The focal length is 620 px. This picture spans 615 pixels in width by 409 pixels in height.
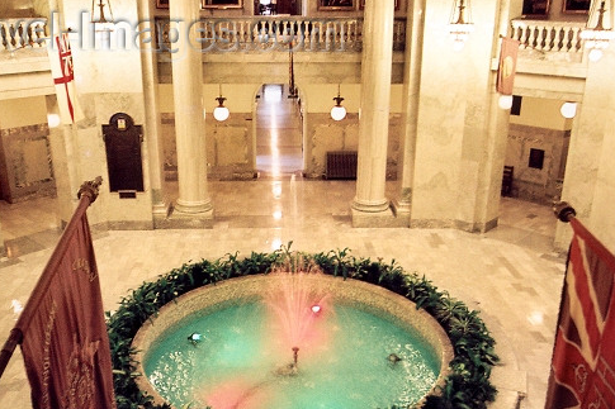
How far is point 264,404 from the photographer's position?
7719 mm

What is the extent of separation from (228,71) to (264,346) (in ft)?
26.3

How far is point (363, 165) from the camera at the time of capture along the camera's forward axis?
47.2 ft

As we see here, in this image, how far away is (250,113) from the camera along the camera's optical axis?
17.5 metres

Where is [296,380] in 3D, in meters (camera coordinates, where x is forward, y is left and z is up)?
(8.26, 0.15, -2.35)

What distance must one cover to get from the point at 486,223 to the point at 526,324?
4.15 m

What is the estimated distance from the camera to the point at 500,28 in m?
13.0

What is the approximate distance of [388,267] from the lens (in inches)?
395

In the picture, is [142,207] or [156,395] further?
[142,207]

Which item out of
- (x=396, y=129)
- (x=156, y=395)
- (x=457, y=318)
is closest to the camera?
(x=156, y=395)

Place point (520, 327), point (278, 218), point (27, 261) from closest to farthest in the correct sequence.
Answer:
point (520, 327) < point (27, 261) < point (278, 218)

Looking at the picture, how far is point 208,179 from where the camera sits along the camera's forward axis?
18.0 m

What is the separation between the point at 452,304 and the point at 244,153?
1008cm

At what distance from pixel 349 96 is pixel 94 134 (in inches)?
291

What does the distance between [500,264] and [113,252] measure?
7972 mm

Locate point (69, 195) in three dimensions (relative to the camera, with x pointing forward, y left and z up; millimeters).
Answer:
(13515, 5243, 196)

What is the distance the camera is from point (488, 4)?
12.7 meters

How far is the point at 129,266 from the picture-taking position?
12.2 metres

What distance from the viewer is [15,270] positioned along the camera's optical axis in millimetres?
12094

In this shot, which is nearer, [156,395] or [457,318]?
[156,395]

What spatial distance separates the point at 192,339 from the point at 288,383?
5.67ft

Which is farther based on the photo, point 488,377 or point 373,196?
point 373,196

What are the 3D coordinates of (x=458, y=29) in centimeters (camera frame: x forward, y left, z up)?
(1187, -289, 336)
